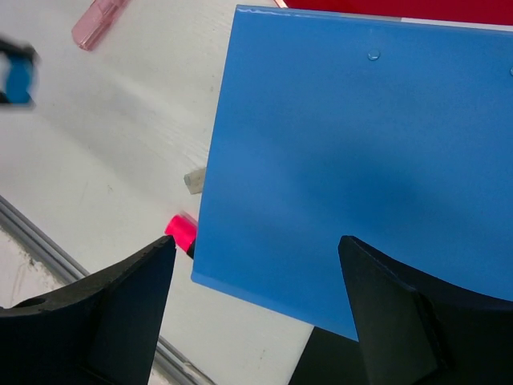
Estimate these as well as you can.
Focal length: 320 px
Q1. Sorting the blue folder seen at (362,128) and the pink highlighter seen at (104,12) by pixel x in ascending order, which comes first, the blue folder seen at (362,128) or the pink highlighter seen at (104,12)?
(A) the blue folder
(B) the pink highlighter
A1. B

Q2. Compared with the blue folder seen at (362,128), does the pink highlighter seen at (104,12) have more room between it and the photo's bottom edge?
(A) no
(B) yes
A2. B

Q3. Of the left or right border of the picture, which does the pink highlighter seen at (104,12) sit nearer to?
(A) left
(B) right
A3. A

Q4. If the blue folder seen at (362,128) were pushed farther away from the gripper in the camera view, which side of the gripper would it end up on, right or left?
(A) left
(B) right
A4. B

